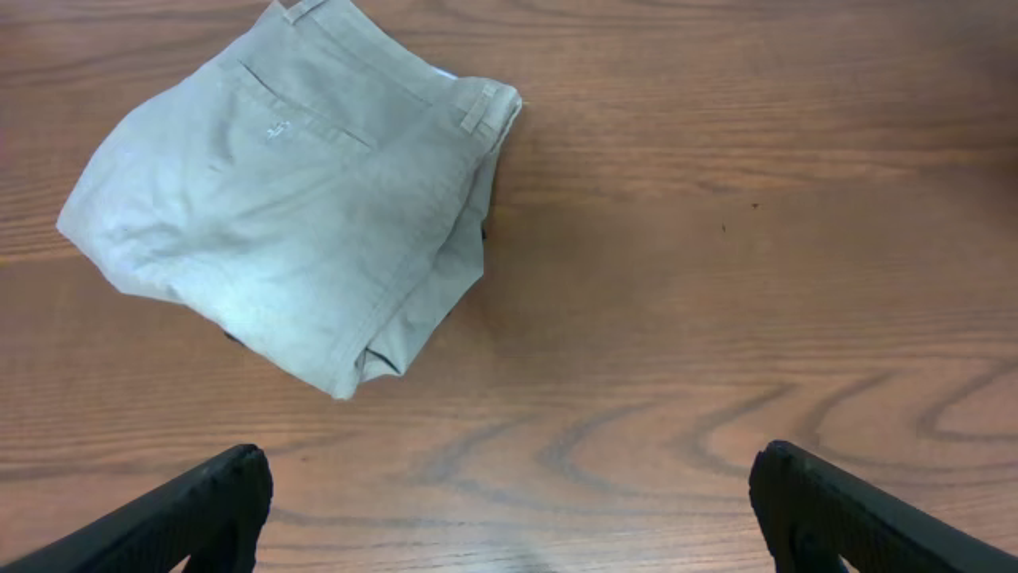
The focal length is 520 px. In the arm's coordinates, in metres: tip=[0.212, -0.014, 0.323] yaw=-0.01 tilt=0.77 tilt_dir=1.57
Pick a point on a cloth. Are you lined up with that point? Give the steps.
Cloth: pixel (277, 206)
Spot straight below the gripper: (511, 457)
Gap right in the picture ≈ -0.158 m
Gap up in the picture ≈ 0.156 m
Picture right, in the arm's axes = (cos(yaw), sin(yaw)) = (cos(-0.01), sin(-0.01)) = (1.000, -0.010)
Picture up, in the arm's axes = (-sin(yaw), cos(yaw)) = (0.010, 1.000)
Move = gap right × picture right + gap up × picture up = -0.158 × (1.000, -0.010) + 0.156 × (0.010, 1.000) = (-0.156, 0.158) m
Target = tip + move = (0.212, -0.014) + (-0.156, 0.158) = (0.056, 0.144) m
Distance to move = √((-0.156)² + 0.158²) = 0.222 m
Lined up (within 0.02 m)? 0.222 ≥ 0.02, so no
